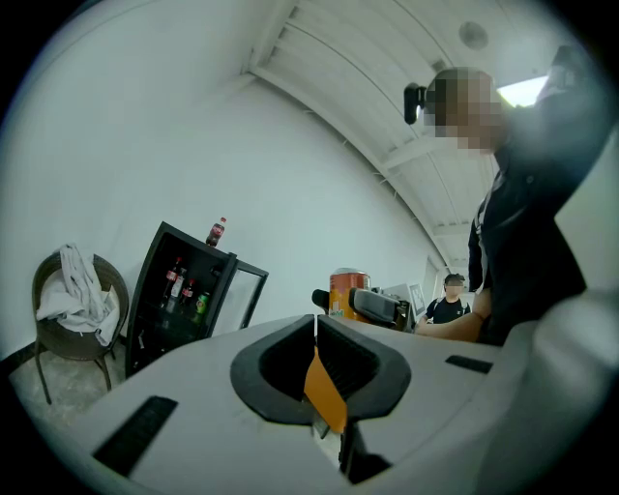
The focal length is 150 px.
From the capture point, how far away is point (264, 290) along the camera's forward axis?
103.9cm

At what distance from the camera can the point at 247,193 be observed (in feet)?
3.43

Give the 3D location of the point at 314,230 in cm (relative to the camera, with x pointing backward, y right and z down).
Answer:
(-132.4, 3.0, -14.5)

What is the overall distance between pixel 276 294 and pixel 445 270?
192.44 inches

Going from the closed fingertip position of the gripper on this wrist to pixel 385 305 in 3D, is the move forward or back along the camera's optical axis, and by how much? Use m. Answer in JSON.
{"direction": "forward", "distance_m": 0.059}

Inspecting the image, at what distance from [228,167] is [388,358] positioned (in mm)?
1334

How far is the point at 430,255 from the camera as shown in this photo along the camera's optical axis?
2.87m

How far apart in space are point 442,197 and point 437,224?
83.3cm

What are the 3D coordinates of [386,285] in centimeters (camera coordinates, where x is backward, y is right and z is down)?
(-182.5, 101.5, 53.5)

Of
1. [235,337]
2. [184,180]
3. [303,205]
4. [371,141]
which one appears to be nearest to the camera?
[235,337]

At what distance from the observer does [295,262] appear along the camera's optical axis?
3.919 ft

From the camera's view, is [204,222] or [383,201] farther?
[383,201]

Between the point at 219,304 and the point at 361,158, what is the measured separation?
2.22 m

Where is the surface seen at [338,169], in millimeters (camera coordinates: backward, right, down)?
(-1546, 302, -879)

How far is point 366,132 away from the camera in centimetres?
153.8

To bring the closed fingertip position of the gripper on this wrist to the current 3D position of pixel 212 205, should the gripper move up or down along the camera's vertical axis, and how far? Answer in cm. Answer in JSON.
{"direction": "up", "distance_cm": 34.8}

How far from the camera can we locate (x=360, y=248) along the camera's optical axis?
160.9 cm

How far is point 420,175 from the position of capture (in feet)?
5.78

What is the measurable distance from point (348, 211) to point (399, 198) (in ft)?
4.33

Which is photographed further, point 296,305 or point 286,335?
point 296,305

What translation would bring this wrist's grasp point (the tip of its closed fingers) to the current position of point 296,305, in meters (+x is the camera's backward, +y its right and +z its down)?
(-1.047, -0.133, 0.433)

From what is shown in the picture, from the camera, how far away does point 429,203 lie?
6.949 feet

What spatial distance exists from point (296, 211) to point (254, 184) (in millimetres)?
413

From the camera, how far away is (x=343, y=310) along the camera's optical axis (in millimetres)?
187

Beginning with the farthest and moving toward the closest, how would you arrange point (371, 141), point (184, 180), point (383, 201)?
1. point (383, 201)
2. point (371, 141)
3. point (184, 180)

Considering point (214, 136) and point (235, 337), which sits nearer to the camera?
point (235, 337)

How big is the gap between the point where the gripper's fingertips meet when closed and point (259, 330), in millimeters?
50
